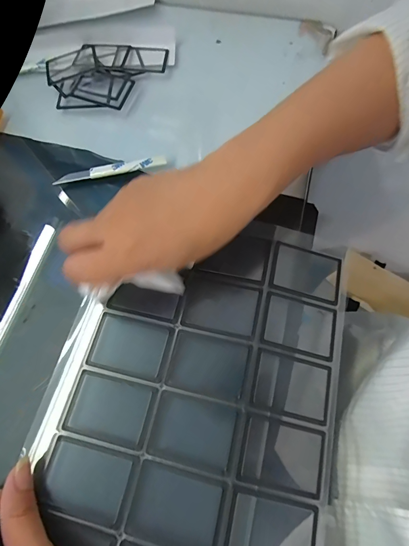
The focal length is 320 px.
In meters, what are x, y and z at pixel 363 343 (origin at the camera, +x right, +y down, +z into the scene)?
(0.203, 0.090, 0.409)

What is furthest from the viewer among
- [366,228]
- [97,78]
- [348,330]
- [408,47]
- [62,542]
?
[366,228]

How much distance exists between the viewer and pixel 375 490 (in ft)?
0.788

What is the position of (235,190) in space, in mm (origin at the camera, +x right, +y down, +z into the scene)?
(23, -59, 232)

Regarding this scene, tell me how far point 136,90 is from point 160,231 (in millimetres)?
240

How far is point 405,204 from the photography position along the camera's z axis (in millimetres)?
638

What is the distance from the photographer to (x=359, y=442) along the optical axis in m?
0.253

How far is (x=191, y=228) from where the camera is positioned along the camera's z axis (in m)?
0.216

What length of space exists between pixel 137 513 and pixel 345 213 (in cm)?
68.8

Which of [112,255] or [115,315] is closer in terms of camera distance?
[112,255]

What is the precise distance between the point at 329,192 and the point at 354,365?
420 mm

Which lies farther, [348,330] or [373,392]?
[348,330]

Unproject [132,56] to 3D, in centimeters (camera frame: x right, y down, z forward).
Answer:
(-8.4, -25.3, 37.6)

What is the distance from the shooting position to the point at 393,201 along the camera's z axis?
643 mm

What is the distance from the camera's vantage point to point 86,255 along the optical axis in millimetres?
216

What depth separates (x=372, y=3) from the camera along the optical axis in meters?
0.375

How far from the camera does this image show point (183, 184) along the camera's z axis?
8.68 inches

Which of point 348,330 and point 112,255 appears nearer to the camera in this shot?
point 112,255

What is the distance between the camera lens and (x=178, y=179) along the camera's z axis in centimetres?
22.1

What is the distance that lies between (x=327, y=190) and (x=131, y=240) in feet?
1.939

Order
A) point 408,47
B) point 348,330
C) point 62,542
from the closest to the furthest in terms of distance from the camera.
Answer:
point 62,542, point 408,47, point 348,330

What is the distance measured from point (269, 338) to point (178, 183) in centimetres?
13.5

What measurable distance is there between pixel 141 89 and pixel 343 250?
2.309 ft
